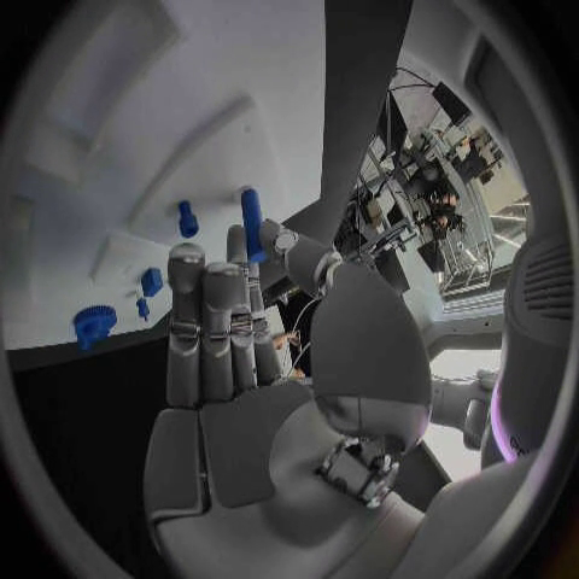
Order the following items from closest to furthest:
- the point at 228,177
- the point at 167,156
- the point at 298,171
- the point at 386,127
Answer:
the point at 167,156, the point at 228,177, the point at 298,171, the point at 386,127

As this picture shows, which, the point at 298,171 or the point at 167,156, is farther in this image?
the point at 298,171

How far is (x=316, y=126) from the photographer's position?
101 mm

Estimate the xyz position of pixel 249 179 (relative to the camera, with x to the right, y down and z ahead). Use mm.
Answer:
(-29, -70, 115)

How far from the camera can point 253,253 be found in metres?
0.117

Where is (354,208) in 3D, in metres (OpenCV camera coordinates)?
(0.554, -0.530, 1.187)

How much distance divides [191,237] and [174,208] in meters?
0.023

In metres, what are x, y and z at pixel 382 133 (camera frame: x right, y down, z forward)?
(0.584, -0.753, 0.694)

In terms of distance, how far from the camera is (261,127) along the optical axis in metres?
0.081

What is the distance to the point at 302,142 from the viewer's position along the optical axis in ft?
0.366

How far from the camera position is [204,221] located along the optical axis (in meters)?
0.127

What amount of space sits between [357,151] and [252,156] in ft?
0.441

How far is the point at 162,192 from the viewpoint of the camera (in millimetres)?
77

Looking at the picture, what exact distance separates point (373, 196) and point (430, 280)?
7.546ft

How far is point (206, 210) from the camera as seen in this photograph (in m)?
0.117

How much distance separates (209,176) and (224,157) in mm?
15

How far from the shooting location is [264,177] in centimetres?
12.4

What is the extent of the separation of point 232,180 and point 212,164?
0.88 inches

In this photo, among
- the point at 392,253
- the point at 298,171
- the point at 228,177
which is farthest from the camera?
the point at 392,253

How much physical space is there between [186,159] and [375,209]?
1.414 meters

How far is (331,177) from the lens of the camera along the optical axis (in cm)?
18.3

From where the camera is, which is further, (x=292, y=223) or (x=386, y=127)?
(x=386, y=127)
